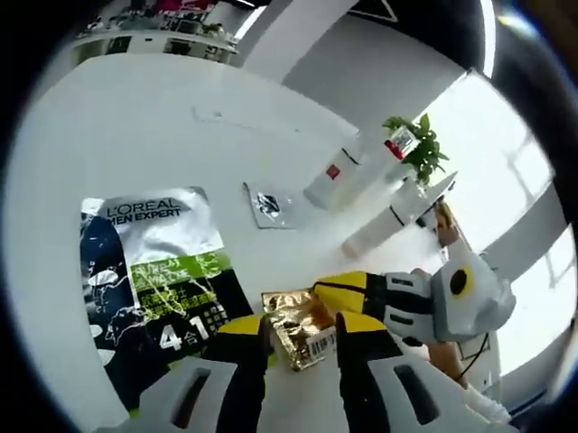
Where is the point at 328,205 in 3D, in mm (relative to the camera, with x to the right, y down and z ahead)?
(43, -32, 275)

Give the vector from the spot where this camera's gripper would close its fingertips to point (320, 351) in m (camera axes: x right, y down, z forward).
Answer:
(0.020, 0.052, 0.009)

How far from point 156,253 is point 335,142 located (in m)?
0.598

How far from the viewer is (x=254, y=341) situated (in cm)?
7.5

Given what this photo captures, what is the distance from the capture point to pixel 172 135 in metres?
0.177

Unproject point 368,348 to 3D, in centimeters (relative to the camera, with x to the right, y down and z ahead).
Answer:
(3.1, 5.3, 6.7)

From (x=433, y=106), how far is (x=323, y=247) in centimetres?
244.3

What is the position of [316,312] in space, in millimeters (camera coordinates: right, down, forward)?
(15, 73, 151)

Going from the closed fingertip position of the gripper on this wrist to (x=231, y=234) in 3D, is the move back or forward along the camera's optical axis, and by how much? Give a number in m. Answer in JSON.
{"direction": "forward", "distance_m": 0.036}

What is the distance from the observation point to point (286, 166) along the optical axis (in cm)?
28.5

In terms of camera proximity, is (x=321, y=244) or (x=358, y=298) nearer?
(x=358, y=298)

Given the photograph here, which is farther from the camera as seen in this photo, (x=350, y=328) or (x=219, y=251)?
(x=219, y=251)

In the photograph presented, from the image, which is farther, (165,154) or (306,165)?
(306,165)

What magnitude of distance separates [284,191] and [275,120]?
0.821 feet

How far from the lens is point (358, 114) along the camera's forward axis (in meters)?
2.096

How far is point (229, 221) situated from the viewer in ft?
0.548

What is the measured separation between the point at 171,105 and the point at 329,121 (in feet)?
2.411

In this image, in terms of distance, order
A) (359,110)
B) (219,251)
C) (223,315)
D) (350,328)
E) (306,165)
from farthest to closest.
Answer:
(359,110)
(306,165)
(219,251)
(223,315)
(350,328)

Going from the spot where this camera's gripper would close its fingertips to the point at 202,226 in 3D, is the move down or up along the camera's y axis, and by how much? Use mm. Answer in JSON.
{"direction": "up", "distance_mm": 51}

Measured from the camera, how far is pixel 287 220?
8.47 inches

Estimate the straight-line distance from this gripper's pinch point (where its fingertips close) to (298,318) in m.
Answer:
0.026

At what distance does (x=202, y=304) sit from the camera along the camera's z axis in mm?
111

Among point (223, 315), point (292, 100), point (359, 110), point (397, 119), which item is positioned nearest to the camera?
point (223, 315)

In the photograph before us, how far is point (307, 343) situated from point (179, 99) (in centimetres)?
39.1

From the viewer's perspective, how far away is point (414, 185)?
18.0 centimetres

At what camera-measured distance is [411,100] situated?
5.317ft

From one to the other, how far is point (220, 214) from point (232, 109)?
26.4 cm
